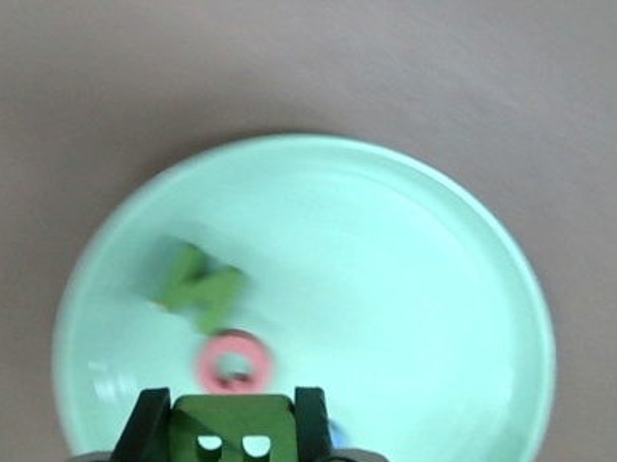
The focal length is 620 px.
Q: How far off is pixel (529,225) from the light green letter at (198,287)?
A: approximately 14.2 cm
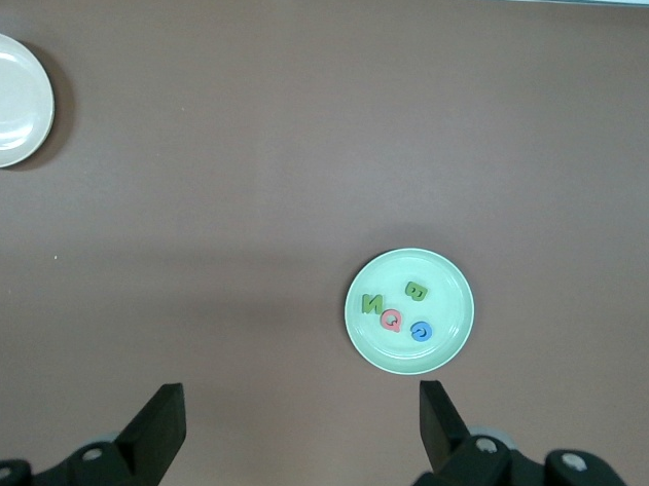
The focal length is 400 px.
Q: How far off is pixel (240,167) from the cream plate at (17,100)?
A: approximately 34.8 cm
